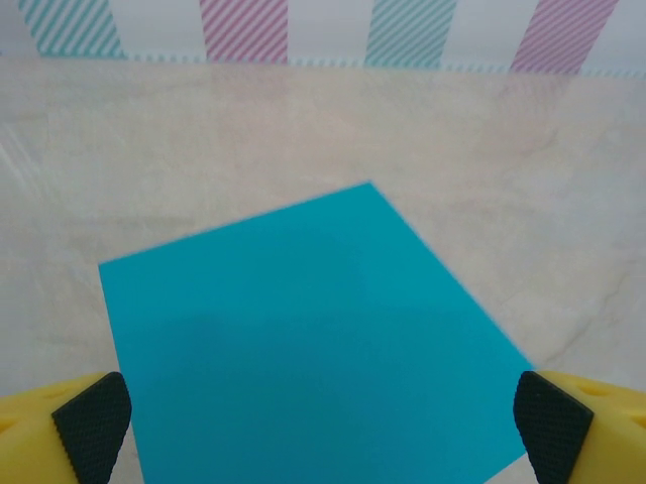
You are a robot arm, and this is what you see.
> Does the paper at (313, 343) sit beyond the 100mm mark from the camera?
yes
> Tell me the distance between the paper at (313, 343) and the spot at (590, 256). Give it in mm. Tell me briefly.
The estimated distance from the spot at (590, 256) to the paper at (313, 343) is 197mm.
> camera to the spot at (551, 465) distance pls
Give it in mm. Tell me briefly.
Measured from the camera, the spot at (551, 465) is 80mm away.
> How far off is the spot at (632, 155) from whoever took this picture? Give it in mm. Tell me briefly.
The camera is separated from the spot at (632, 155) by 343mm.
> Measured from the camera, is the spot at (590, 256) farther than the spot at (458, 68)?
no
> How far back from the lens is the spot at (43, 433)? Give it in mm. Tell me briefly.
The spot at (43, 433) lies at roughly 66mm from the camera.
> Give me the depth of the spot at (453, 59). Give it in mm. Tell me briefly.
The depth of the spot at (453, 59) is 447mm.
